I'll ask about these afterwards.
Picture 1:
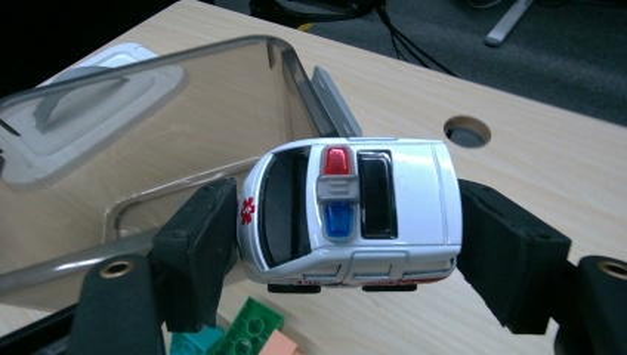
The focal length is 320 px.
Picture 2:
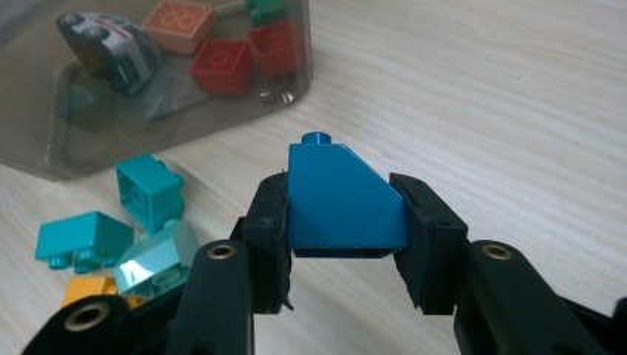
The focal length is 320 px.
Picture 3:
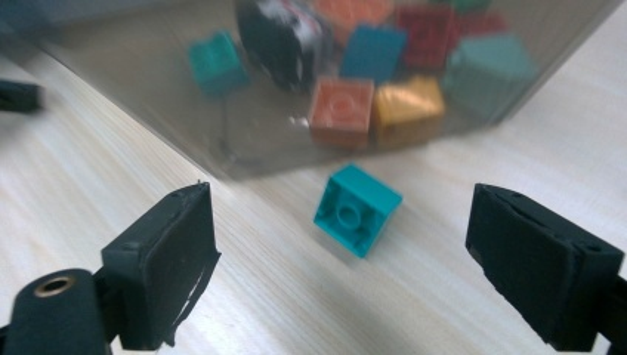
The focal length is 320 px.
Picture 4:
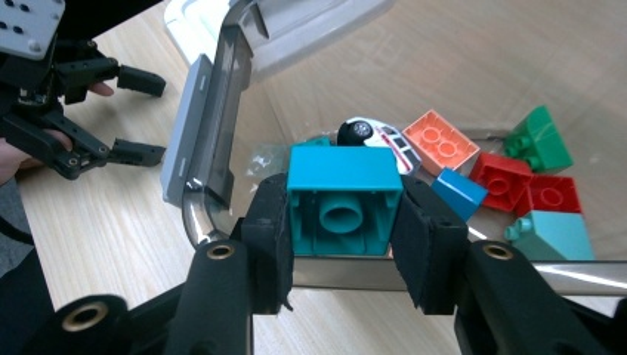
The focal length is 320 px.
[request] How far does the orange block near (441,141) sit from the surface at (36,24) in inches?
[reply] 11.4 inches
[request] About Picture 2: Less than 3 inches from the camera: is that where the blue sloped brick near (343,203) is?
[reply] no
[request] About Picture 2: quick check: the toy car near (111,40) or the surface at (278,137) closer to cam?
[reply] the toy car near (111,40)
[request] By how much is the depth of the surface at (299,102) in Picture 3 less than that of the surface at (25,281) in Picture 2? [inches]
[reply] 2.3 inches
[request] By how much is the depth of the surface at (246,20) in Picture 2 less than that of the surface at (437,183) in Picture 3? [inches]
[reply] 1.3 inches
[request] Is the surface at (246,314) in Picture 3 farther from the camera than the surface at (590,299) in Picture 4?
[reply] no
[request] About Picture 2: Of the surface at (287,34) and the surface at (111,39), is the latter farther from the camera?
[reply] no
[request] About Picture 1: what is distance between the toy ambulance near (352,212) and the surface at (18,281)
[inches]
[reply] 6.8 inches
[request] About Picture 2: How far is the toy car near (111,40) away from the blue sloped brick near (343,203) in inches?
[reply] 4.7 inches
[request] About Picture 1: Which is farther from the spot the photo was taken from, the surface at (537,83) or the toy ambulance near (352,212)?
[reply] the surface at (537,83)
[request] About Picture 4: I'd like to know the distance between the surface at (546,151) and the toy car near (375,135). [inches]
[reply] 4.6 inches
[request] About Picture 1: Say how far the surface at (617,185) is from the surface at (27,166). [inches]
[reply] 20.3 inches
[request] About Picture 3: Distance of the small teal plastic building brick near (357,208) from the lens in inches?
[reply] 5.8 inches
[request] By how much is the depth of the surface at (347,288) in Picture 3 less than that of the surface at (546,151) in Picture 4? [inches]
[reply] 2.3 inches
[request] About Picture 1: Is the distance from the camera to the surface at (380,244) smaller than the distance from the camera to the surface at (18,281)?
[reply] yes
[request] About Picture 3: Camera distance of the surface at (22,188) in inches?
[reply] 8.3 inches
